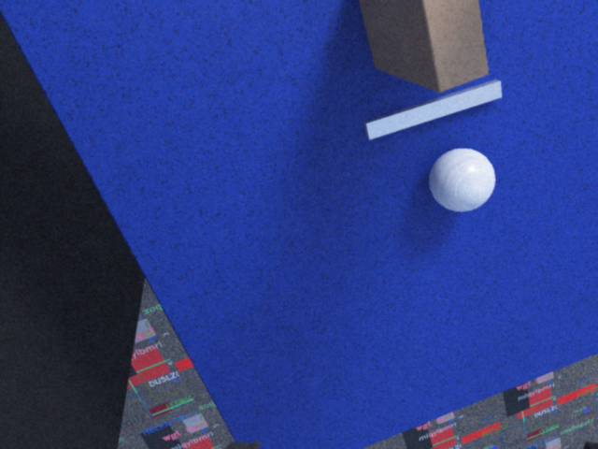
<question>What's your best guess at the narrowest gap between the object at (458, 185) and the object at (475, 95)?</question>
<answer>3.2 centimeters</answer>
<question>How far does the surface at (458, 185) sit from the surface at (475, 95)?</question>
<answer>8.5 centimeters</answer>
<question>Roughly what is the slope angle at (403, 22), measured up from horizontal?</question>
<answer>90 deg</answer>
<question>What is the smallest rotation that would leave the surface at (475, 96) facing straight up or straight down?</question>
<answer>0 deg</answer>
